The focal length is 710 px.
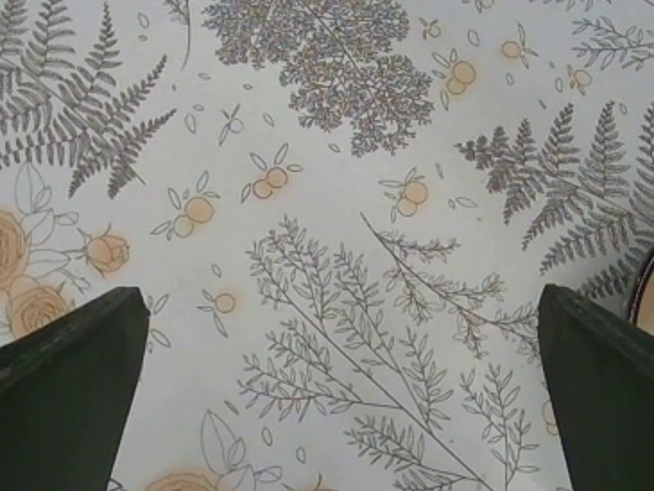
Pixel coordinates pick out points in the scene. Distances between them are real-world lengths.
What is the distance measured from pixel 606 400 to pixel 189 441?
0.693ft

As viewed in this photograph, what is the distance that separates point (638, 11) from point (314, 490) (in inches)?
9.81

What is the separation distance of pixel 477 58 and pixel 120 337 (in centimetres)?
22.9

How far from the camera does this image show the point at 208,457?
0.285m

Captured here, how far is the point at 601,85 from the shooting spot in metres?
0.302

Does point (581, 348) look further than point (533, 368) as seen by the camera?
No

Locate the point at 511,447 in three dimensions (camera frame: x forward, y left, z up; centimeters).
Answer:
(27.5, -7.2, -7.8)

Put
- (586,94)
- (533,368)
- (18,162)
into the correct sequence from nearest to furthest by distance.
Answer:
1. (533,368)
2. (586,94)
3. (18,162)

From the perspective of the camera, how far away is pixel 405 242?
296 millimetres

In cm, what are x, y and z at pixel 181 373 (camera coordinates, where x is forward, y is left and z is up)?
(29.4, 6.0, -5.2)

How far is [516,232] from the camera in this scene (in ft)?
0.958

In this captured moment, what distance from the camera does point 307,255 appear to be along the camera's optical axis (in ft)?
0.981

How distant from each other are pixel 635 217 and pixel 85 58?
257 millimetres

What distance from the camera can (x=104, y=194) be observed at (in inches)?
12.37

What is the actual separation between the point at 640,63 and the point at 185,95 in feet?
0.669

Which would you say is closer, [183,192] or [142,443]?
[142,443]

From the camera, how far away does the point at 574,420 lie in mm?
125

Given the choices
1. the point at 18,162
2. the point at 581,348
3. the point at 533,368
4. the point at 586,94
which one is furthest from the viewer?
the point at 18,162

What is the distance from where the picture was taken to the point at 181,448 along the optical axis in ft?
0.943

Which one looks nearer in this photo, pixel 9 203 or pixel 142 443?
pixel 142 443

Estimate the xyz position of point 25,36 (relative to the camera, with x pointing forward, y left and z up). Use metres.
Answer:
(0.336, 0.145, 0.100)

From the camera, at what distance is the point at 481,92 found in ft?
1.006

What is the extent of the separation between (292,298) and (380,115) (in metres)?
0.089
